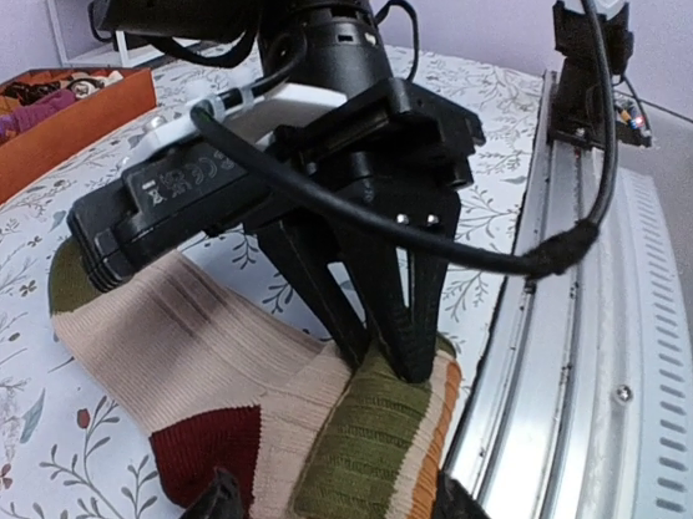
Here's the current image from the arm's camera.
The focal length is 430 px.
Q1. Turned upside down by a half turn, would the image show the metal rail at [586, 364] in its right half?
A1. no

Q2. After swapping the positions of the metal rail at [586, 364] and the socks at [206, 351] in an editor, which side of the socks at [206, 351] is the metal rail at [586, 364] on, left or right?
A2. left

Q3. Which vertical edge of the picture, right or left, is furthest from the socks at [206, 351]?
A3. right

